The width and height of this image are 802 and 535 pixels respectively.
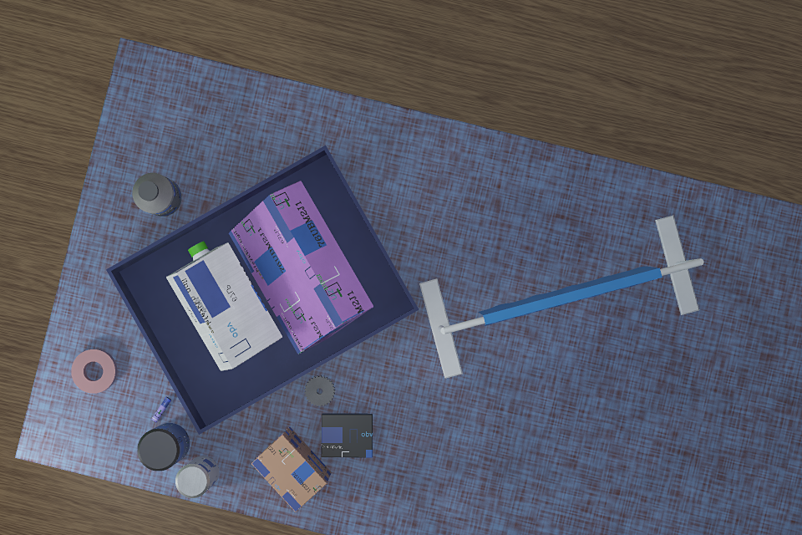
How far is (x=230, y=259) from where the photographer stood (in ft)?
7.85

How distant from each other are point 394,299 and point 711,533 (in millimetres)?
640

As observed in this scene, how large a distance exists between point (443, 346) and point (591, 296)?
301mm

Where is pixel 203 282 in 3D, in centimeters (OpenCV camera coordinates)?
(-30.4, 2.2, 236.9)

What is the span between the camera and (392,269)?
2440mm

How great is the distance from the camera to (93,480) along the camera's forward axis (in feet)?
11.29

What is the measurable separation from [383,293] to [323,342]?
125mm

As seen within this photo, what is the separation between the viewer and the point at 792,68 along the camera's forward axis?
3.46m

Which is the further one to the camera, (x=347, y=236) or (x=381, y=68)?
(x=381, y=68)

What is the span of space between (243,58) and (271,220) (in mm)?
1180

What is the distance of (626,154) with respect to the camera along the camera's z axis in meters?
3.46

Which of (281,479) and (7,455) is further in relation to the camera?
(7,455)

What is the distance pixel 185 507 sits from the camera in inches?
135.41

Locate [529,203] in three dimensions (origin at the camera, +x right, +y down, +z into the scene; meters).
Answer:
(0.209, -0.104, 2.517)

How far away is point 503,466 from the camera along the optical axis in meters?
2.51

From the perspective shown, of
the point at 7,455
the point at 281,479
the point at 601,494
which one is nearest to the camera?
the point at 281,479

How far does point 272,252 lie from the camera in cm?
239.3

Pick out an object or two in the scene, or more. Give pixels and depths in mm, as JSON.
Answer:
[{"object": "box", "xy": [292, 469], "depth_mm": 2353}]
